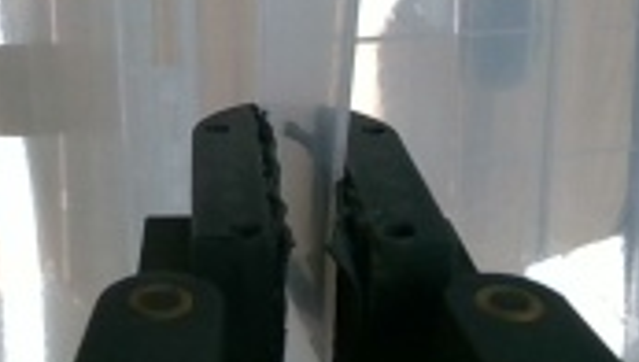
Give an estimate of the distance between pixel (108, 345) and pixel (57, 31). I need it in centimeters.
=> 21.2 cm.
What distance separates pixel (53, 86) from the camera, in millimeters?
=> 263 mm.
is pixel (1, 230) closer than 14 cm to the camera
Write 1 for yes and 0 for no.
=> 0
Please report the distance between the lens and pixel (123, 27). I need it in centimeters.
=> 26.6 cm.
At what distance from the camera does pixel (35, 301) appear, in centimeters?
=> 28.4 cm.
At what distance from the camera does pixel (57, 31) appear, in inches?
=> 10.2 in.
